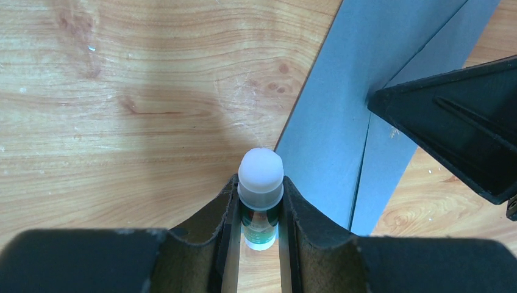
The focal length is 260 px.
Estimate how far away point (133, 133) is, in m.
0.124
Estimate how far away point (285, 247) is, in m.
0.115
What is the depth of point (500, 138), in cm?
11.4
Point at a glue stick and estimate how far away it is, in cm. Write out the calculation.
Pixel: (261, 169)
Edge pixels: (240, 198), (280, 198)
Span in the image = 280 - 240 = 40 px
Real span ~ 1.6 cm
Distance from the camera = focal length * real span / span in the image = 260 * 1.6 / 40 = 10.4 cm
